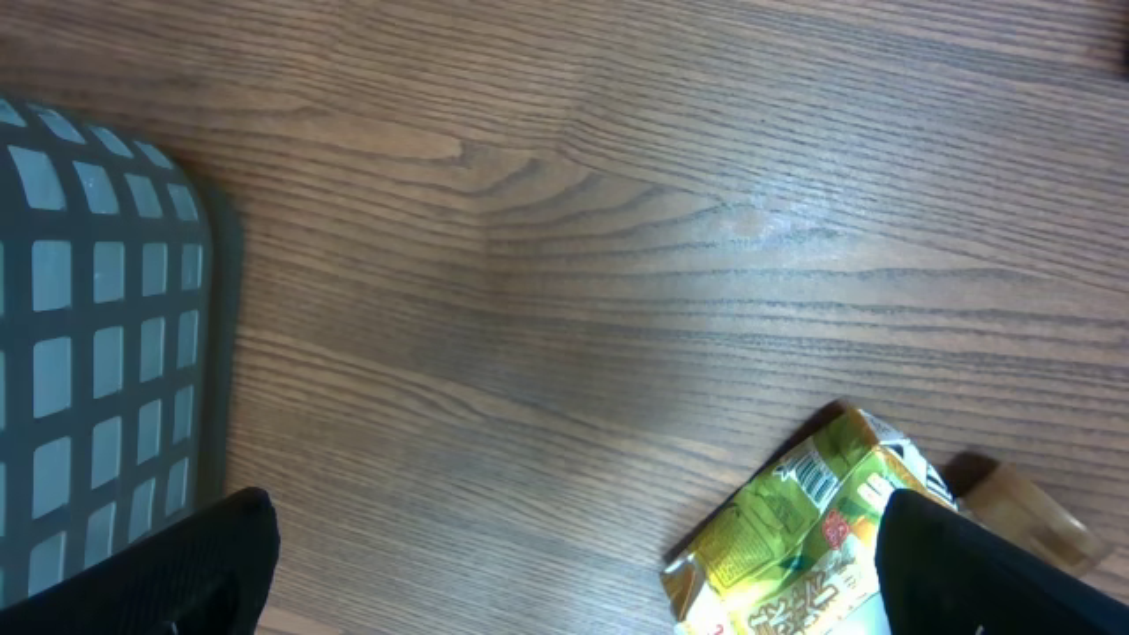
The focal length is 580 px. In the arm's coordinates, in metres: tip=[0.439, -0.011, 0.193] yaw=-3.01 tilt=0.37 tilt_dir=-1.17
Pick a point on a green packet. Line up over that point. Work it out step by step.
Green packet: at (770, 575)
Where the gripper would land: (604, 345)
Gap right in the picture ≈ 0.078 m
Gap up in the picture ≈ -0.097 m
Picture right, in the arm's axes = (cos(yaw), sin(yaw)) = (cos(-3.01), sin(-3.01)) = (-0.991, -0.131)
Picture up, in the arm's axes = (-sin(yaw), cos(yaw)) = (0.131, -0.991)
Move = gap right × picture right + gap up × picture up = 0.078 × (-0.991, -0.131) + (-0.097) × (0.131, -0.991) = (-0.090, 0.086) m
Target = tip + move = (0.439, -0.011) + (-0.090, 0.086) = (0.349, 0.075) m
Length of the move = √((-0.090)² + 0.086²) = 0.124 m
Lined up before moving (within 0.02 m)? 0.124 ≥ 0.02, so no
